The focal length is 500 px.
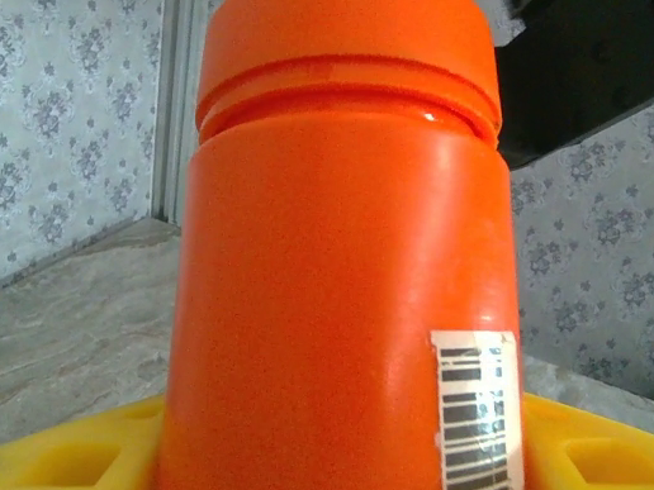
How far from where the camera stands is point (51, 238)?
58.4 centimetres

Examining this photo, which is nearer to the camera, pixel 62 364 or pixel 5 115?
pixel 62 364

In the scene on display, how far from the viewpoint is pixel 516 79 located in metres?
0.170

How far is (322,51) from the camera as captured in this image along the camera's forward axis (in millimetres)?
63

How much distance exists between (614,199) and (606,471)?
1.940 feet

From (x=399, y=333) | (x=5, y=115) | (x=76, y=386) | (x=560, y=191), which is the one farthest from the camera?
(x=560, y=191)

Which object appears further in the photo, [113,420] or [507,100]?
[507,100]

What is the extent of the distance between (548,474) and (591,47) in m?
0.130

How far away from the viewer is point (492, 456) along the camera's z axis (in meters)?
0.058

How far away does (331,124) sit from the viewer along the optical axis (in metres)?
0.060

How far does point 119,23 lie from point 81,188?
20.0 centimetres

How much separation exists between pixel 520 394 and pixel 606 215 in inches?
23.67

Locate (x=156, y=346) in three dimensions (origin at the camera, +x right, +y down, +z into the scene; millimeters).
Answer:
(-165, 98, 484)

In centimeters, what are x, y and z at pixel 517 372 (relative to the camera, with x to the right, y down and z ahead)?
(2.5, 1.7, 6.5)

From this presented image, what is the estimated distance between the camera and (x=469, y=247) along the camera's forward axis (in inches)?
2.44

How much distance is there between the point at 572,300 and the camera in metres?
0.631

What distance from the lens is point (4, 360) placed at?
430 millimetres

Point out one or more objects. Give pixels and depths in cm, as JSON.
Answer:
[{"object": "barcode label", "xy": [475, 434], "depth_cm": 5.8}, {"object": "orange bottle", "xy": [340, 256], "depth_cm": 5.7}, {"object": "black housing", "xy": [631, 29], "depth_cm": 13.3}]
